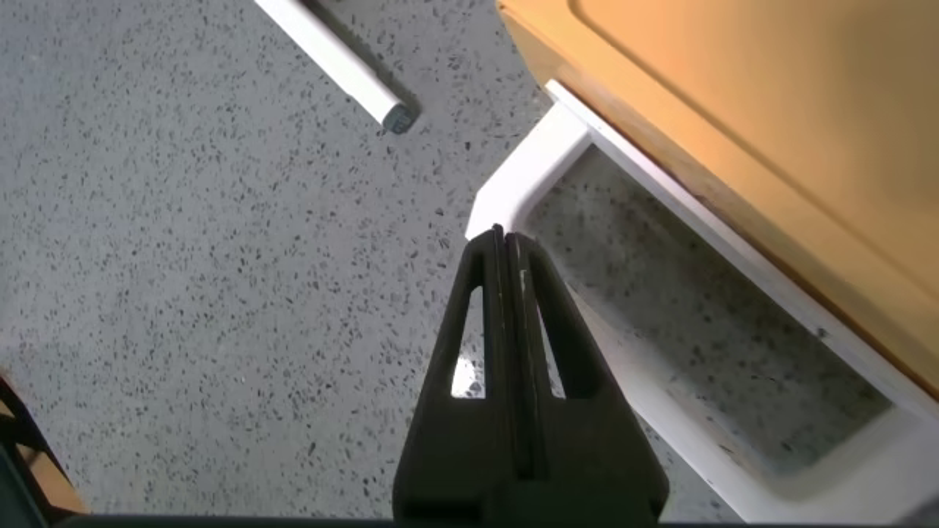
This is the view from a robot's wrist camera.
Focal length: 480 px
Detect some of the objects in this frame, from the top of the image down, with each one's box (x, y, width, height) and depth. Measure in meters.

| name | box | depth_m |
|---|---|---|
| orange wooden cabinet | [499, 0, 440, 396] | 0.102 |
| white marker | [255, 0, 159, 133] | 0.219 |

